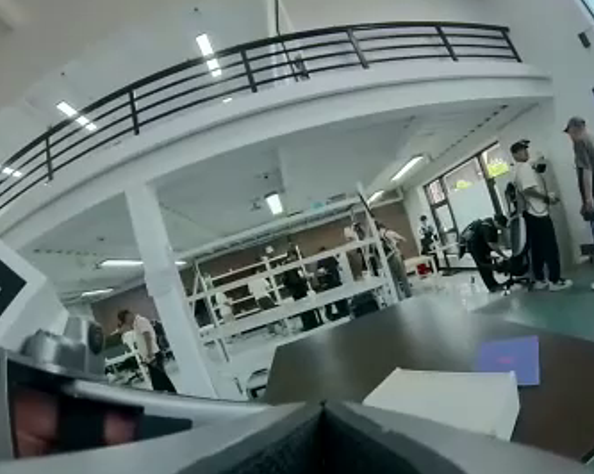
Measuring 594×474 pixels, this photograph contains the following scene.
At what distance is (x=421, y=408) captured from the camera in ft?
1.16

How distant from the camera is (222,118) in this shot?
249.0 centimetres

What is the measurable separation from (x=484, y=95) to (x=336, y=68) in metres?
1.84

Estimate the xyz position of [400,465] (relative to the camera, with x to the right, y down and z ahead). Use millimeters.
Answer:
(27, 60, 52)

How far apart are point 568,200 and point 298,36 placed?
4274 mm

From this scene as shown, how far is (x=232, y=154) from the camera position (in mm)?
2664

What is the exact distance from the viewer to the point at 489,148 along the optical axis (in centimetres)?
457.4

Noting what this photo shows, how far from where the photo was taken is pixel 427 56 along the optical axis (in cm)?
298.0

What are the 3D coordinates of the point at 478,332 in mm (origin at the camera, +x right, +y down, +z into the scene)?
(549, 278, 668)

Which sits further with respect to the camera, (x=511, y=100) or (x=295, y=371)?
(x=511, y=100)

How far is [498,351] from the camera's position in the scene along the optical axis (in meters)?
0.52

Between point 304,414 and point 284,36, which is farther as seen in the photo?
point 284,36

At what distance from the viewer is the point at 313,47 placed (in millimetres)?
2932

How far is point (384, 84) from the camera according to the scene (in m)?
2.63

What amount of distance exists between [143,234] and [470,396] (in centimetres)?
280.0

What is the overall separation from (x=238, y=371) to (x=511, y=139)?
5.61 m

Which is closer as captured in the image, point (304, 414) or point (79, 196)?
point (304, 414)
